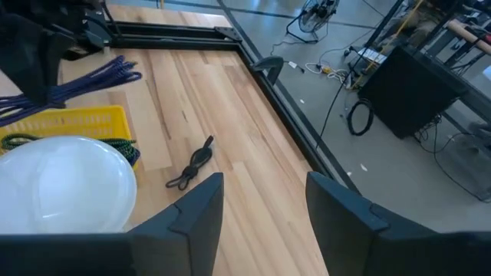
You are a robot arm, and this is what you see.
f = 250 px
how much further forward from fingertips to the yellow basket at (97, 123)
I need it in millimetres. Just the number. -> 248
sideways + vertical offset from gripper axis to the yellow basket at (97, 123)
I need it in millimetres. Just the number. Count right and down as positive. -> -223, 48
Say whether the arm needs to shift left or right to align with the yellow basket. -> left
